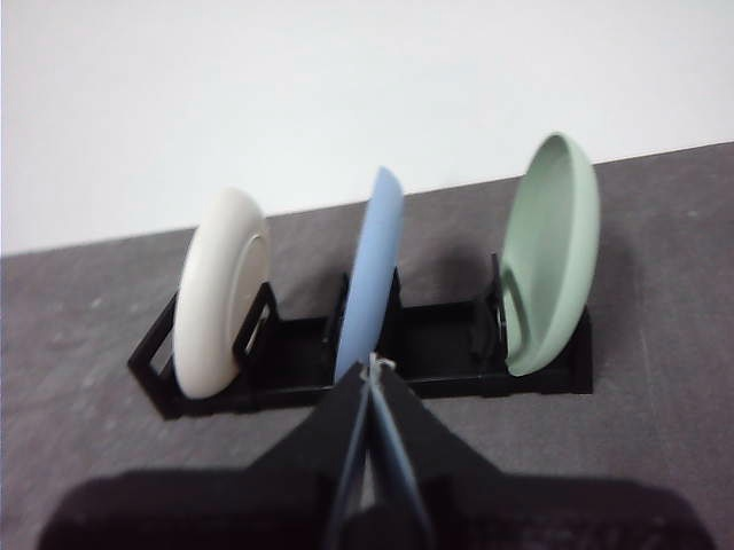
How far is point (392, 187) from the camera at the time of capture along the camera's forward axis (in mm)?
401

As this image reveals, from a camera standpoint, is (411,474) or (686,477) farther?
(686,477)

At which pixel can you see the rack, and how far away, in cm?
[299,356], 53.5 cm

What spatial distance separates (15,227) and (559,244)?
0.939m

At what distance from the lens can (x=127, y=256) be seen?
82.4 cm

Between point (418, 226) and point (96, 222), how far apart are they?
57.0cm

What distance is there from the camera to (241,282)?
0.452 m

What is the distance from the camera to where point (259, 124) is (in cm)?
76.5

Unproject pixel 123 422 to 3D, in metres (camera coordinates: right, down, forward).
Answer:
(-0.253, 0.149, 0.520)

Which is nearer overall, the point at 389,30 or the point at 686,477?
the point at 686,477

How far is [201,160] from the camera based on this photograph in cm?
80.9

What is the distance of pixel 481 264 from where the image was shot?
1.978 ft

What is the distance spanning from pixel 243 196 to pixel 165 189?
0.452 metres

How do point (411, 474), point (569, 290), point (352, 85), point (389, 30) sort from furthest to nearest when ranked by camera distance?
1. point (352, 85)
2. point (389, 30)
3. point (569, 290)
4. point (411, 474)

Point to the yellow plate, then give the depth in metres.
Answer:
(224,292), 0.414 metres

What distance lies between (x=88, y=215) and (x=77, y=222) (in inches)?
1.16

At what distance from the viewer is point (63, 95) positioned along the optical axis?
0.780 m

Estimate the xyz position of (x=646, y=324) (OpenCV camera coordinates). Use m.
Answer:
(0.244, 0.047, 0.469)

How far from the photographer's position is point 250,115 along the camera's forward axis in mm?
759
